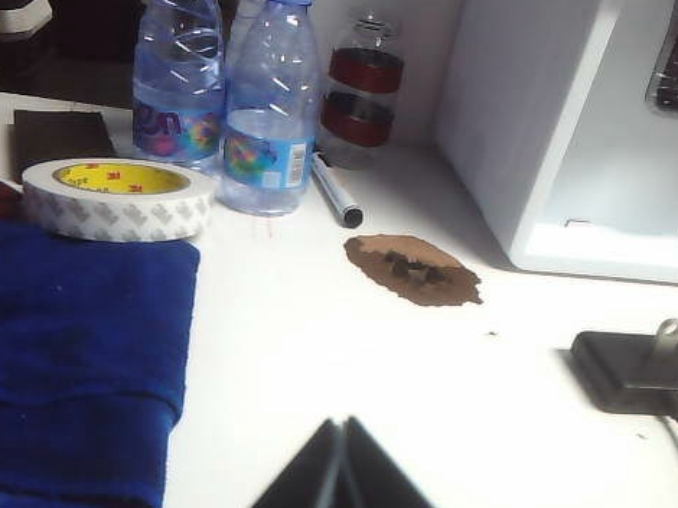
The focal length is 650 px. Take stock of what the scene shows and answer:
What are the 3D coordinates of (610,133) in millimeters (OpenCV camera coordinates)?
(192, -85, 467)

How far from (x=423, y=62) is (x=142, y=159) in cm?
27.5

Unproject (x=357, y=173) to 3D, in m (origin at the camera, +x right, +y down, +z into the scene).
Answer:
(0.016, -0.070, 0.576)

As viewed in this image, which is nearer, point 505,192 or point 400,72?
point 505,192

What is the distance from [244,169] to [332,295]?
0.420 feet

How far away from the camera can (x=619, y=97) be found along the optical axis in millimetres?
451

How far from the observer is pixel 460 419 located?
1.105 feet

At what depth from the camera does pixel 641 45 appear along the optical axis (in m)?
0.424

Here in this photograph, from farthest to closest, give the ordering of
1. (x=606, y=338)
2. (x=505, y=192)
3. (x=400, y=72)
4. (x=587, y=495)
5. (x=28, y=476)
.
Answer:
(x=400, y=72), (x=505, y=192), (x=606, y=338), (x=587, y=495), (x=28, y=476)

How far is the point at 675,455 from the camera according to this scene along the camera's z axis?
33.8 centimetres

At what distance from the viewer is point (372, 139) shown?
0.590 metres

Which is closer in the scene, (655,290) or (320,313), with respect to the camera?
(320,313)

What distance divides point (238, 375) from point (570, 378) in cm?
19.0

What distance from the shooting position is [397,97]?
634mm

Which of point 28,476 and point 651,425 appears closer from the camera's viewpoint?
point 28,476

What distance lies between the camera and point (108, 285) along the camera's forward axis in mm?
348

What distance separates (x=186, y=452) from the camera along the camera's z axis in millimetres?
289

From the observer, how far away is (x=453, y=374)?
0.368 metres

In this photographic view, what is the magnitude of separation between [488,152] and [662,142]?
0.401 feet

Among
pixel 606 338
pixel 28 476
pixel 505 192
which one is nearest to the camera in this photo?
pixel 28 476

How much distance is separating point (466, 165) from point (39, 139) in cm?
34.3

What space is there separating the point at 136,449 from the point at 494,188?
0.338 meters

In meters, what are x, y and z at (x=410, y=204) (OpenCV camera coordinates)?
(0.059, -0.041, 0.540)
